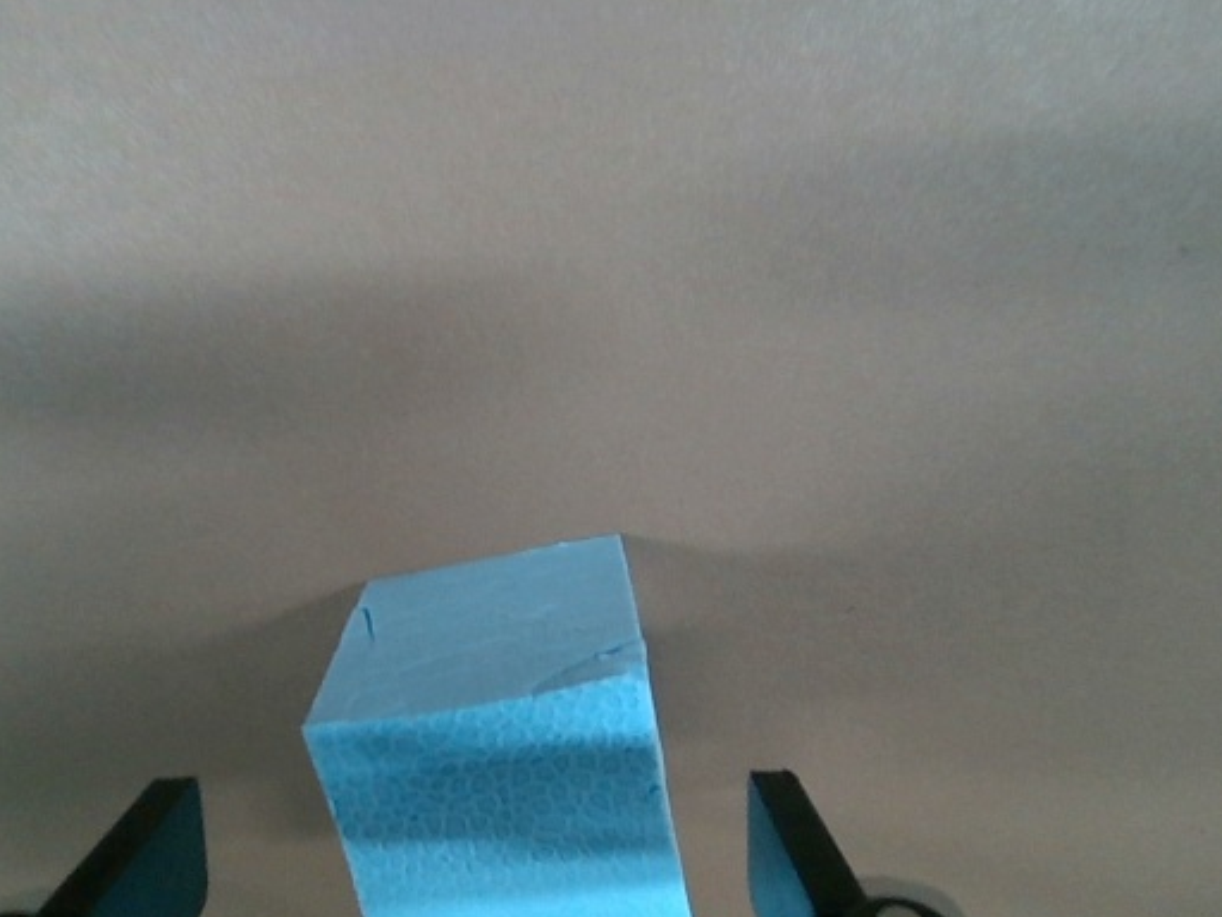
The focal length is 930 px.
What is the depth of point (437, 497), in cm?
20.4
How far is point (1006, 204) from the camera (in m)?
0.183
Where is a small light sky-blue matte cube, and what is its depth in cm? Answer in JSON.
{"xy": [504, 796], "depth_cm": 15.5}
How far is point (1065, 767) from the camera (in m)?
0.220
